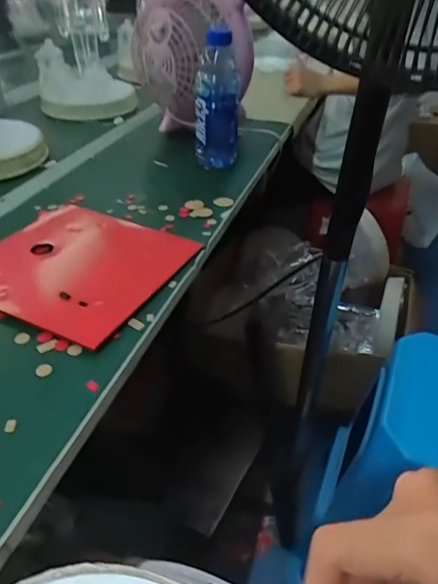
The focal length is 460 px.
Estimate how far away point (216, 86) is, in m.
0.748
